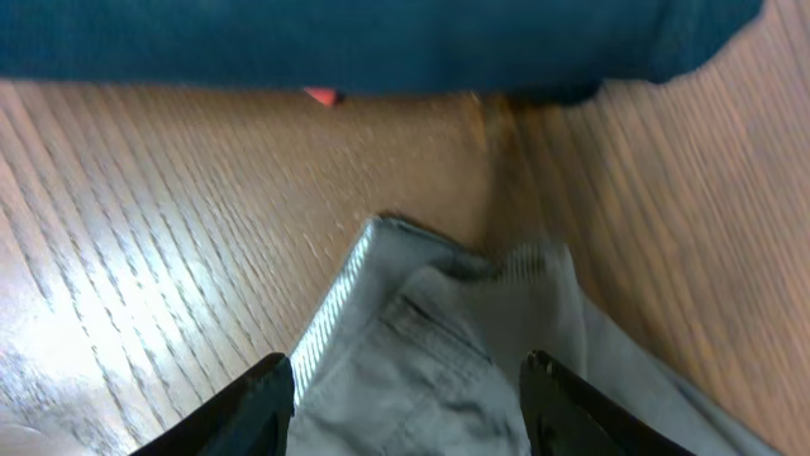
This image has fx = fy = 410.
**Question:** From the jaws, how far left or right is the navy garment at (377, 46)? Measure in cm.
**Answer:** left by 0.6 cm

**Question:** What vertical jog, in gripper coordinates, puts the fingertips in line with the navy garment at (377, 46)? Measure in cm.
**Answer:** up by 6.8 cm

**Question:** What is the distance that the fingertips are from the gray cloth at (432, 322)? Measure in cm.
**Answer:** 8.4 cm

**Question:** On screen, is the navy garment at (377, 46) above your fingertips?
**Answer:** yes

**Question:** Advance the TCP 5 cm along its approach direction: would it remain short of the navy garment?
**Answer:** no

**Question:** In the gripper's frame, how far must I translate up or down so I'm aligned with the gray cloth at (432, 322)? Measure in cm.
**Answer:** down by 4.3 cm

